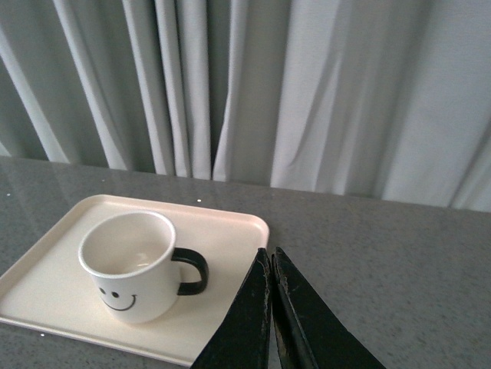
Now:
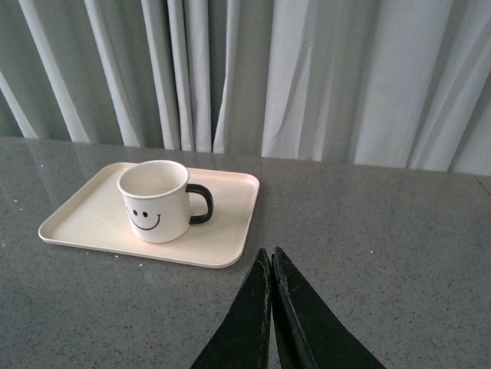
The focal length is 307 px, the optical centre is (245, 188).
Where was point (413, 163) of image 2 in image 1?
[458, 202]
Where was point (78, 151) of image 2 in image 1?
[54, 174]
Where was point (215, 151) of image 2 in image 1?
[216, 179]
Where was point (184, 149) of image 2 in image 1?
[179, 175]
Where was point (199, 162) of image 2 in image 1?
[196, 193]
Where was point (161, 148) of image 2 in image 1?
[152, 173]
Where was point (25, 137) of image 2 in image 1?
out of view
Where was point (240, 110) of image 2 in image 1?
[246, 131]
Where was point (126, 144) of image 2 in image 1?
[111, 167]
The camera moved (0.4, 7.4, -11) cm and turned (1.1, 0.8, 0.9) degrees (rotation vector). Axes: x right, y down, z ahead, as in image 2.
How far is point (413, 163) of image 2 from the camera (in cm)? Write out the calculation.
In image 1: (458, 202)
Lens distortion: small
With the camera's turn undone = (458, 202) rotated by (-1.1, -0.8, -0.9) degrees = (452, 204)
Parallax in y = 204 − 163 = 41 px
Pixels from centre = 204 − 188 = 16 px
Depth = (focal length × move down − pixels from centre × move ahead) ÷ parallax = (307 × 7.4 − 16 × (-11)) ÷ 41 = (2271.8 − (-176)) ÷ 41 = 2447.8 ÷ 41 = 59.7 cm
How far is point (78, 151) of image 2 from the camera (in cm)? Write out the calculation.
In image 1: (54, 174)
Lens distortion: small
With the camera's turn undone = (54, 174) rotated by (-1.1, -0.8, -0.9) degrees = (48, 183)
Parallax in y = 183 − 151 = 32 px
Pixels from centre = 183 − 188 = -5 px
Depth = (focal length × move down − pixels from centre × move ahead) ÷ parallax = (307 × 7.4 − (-5) × (-11)) ÷ 32 = (2271.8 − 55) ÷ 32 = 2216.8 ÷ 32 = 69.3 cm
